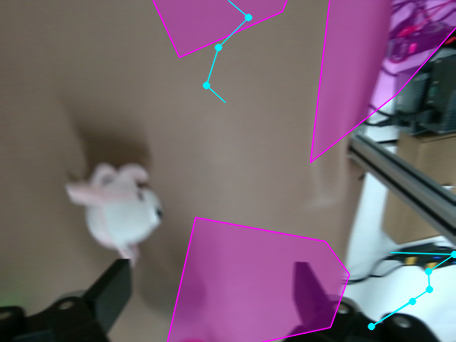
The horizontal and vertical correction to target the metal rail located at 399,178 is 26.1 centimeters right and 3.4 centimeters up.
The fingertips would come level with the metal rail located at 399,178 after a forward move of 24.6 centimeters.
